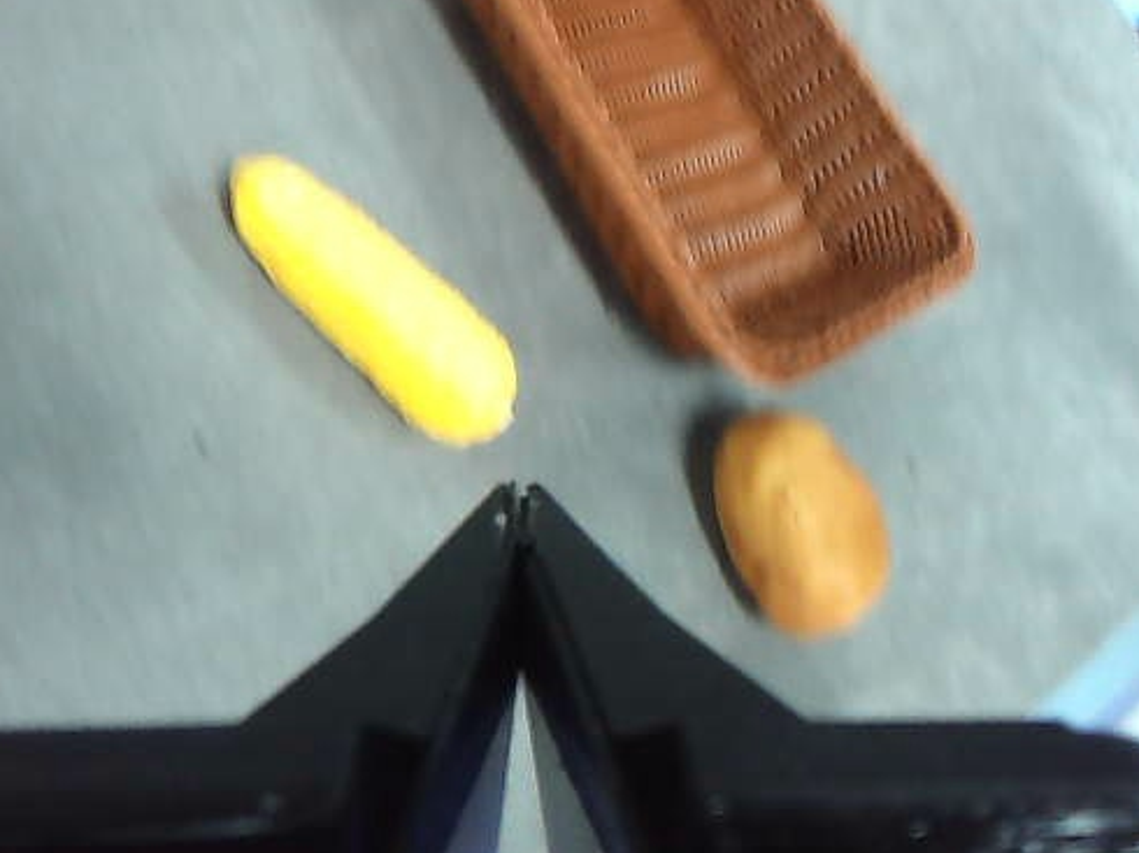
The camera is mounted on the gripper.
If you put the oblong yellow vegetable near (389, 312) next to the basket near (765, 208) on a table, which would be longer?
The basket.
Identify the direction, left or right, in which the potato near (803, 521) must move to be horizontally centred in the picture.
Left.
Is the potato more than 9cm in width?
No.
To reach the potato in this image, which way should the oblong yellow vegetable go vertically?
Down.
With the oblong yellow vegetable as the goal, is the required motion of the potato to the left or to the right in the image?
Left.
